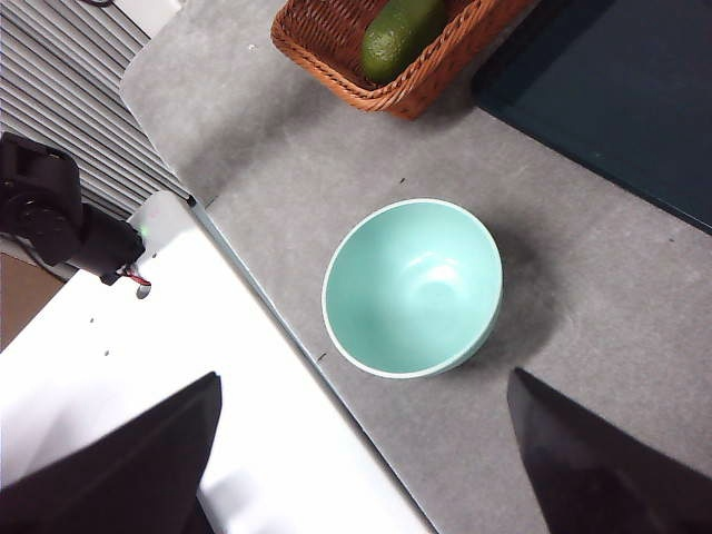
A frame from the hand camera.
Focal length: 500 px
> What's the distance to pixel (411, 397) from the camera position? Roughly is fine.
0.34 m
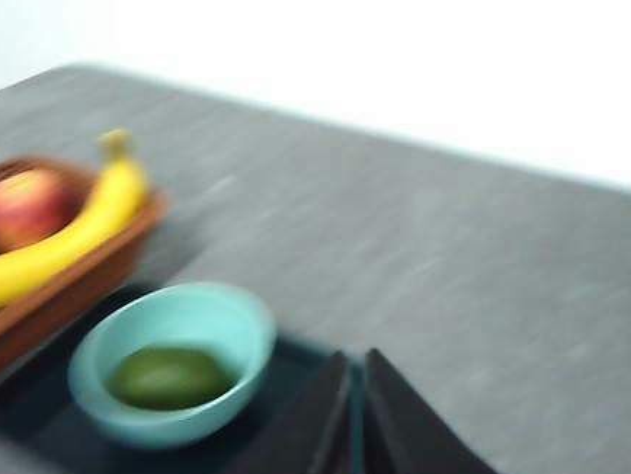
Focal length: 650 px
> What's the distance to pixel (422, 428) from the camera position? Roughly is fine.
0.09 m
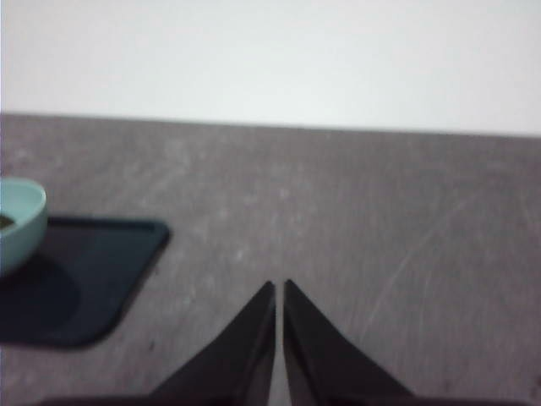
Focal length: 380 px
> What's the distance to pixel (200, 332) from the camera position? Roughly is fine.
0.28 m
